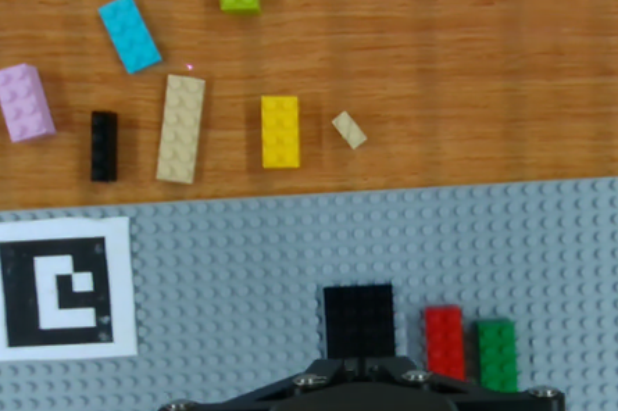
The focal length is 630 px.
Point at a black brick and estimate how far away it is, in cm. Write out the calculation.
Pixel: (360, 322)
Opposite edges: (326, 323), (393, 319)
Size in pixels = sqrt((393 - 326)^2 + (323 - 319)^2) = 67 px
Physical size: about 3.1 cm
Depth = focal length * physical size / size in pixels = 630 * 3.1 / 67 = 29.1 cm
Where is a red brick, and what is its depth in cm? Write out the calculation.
Pixel: (442, 342)
Opposite edges: (427, 344), (463, 342)
Size in pixels = sqrt((463 - 427)^2 + (344 - 342)^2) = 36 px
Physical size: about 1.6 cm
Depth = focal length * physical size / size in pixels = 630 * 1.6 / 36 = 28.0 cm
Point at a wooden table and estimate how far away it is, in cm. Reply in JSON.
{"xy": [543, 74], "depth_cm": 28.7}
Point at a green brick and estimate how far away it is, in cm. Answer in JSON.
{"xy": [497, 353], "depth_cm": 28.3}
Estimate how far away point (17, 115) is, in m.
0.278
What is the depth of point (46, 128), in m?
0.280
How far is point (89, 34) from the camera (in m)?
0.286
